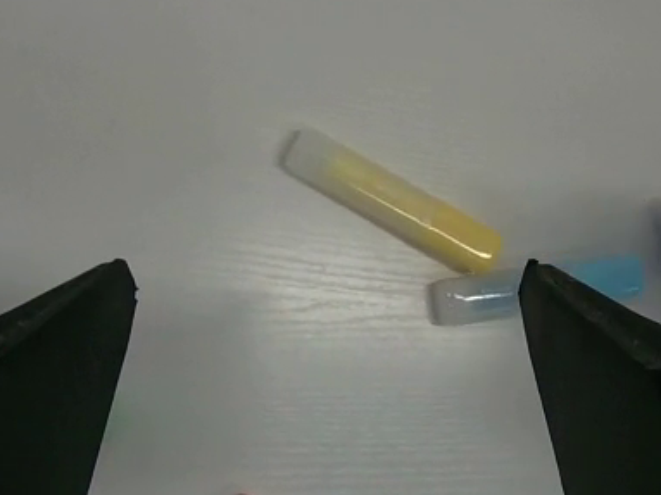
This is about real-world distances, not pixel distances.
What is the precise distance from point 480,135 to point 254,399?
179 millimetres

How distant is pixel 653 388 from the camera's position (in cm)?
8.6

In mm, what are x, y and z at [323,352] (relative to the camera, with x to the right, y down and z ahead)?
(-3, 50, 329)

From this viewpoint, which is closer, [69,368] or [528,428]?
[69,368]

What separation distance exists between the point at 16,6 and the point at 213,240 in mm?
139

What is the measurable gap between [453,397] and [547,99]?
173 mm

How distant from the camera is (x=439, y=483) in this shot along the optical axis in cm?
34.0

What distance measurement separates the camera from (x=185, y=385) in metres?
0.311

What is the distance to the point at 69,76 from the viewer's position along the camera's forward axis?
1.006 ft

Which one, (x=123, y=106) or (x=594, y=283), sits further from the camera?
(x=594, y=283)

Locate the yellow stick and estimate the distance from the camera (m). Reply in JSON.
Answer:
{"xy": [392, 197], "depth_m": 0.331}

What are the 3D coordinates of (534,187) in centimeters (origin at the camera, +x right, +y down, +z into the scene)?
(11.2, -3.3, 36.7)

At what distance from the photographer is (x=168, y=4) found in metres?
0.320

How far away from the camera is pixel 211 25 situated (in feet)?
1.067

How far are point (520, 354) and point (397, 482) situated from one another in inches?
3.58

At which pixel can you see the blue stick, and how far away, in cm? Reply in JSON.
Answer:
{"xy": [485, 297], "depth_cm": 34.5}

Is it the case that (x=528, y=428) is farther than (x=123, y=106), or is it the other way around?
(x=528, y=428)

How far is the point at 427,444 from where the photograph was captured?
34.0 centimetres

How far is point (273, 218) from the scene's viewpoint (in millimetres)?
327
